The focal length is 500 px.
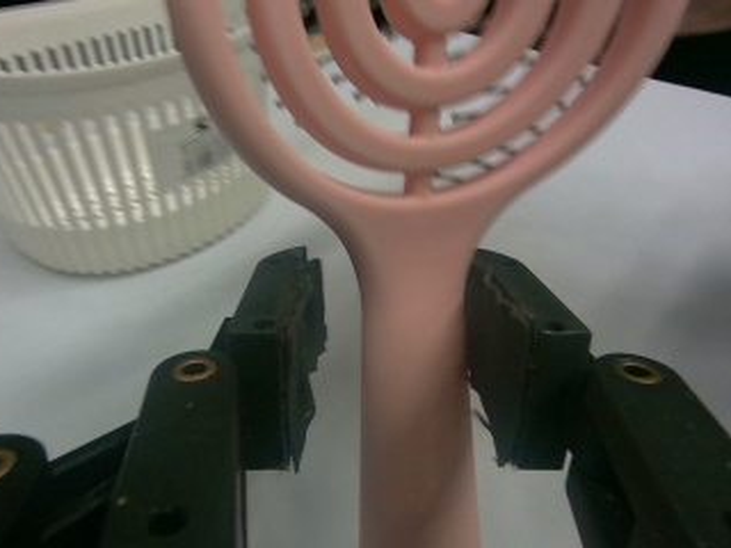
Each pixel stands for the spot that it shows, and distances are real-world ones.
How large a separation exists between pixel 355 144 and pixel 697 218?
0.306 meters

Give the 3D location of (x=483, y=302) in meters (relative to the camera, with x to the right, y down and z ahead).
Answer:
(0.021, 0.005, 0.092)

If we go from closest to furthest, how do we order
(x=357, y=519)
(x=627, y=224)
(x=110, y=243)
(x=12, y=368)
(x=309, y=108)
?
(x=309, y=108) → (x=357, y=519) → (x=12, y=368) → (x=110, y=243) → (x=627, y=224)

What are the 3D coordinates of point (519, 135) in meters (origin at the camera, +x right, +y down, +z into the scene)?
(0.025, -0.023, 0.083)

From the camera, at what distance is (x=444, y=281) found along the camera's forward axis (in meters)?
0.093

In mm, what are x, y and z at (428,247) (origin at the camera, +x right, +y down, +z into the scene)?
(11, -5, 90)

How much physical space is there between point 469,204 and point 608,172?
0.303 metres

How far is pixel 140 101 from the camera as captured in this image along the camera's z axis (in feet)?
0.622

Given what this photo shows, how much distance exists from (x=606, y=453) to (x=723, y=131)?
1.459ft

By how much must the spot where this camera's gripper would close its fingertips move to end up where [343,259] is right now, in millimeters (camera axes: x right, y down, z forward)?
(-15, -15, 146)

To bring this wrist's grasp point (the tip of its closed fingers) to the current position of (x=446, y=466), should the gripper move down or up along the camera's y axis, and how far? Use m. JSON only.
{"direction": "down", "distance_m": 0.031}

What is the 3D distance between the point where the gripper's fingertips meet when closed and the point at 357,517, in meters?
0.085

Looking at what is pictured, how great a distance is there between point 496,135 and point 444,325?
36 mm

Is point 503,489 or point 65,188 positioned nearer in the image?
point 503,489

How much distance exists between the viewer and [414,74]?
0.075 metres

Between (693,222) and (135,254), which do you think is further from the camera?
(693,222)

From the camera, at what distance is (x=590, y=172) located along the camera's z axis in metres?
0.345

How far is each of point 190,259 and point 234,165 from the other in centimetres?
5.3

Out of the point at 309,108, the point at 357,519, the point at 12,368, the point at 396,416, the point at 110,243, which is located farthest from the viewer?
the point at 110,243

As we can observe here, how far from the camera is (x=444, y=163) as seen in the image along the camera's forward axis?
81mm

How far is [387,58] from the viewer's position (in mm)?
73

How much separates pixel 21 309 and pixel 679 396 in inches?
9.90

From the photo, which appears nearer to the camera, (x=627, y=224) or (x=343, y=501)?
(x=343, y=501)

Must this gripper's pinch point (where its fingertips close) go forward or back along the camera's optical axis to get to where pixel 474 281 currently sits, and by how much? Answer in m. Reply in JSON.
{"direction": "back", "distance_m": 0.018}

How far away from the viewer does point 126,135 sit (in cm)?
19.4

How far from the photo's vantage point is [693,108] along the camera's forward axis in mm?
438

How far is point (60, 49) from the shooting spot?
0.251 meters
